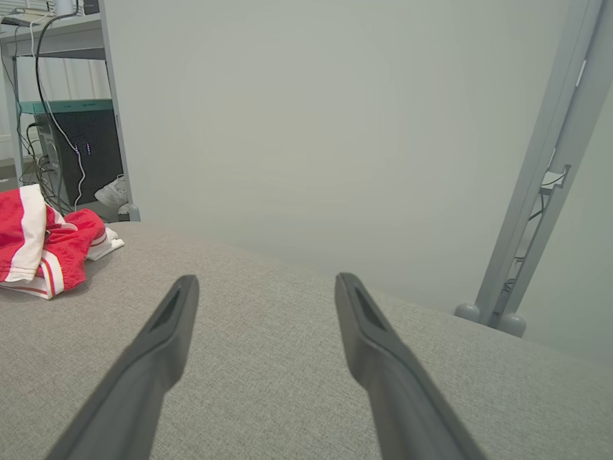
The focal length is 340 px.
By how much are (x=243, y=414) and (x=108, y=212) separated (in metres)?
1.699

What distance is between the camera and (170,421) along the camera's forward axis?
0.215 m

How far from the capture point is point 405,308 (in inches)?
15.72

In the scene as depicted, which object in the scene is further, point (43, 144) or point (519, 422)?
point (43, 144)

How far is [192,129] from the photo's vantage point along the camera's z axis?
0.831 metres

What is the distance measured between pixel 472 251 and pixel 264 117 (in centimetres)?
47.7

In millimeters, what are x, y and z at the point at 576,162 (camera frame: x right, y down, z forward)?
(383, -95, 537)

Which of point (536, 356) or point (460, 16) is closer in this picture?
point (536, 356)

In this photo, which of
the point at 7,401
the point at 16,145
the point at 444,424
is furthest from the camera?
the point at 16,145

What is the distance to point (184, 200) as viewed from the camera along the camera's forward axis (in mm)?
924

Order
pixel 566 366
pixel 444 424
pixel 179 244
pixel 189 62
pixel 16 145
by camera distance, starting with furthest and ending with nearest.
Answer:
1. pixel 16 145
2. pixel 189 62
3. pixel 179 244
4. pixel 566 366
5. pixel 444 424

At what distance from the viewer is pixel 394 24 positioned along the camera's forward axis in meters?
0.579

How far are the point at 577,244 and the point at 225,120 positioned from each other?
691 millimetres

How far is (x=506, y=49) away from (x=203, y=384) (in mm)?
587

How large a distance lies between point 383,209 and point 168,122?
0.584m

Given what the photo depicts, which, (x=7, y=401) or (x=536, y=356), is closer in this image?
(x=7, y=401)

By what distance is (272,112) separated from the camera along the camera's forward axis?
72.1cm

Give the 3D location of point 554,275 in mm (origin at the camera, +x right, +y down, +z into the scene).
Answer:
(395, 74, 591)

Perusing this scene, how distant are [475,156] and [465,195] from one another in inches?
2.48

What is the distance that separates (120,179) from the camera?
5.000 feet

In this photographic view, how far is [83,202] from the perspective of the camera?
168.7 cm

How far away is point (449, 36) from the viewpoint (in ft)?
1.810

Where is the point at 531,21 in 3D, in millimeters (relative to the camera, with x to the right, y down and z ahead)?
(300, -279, 505)
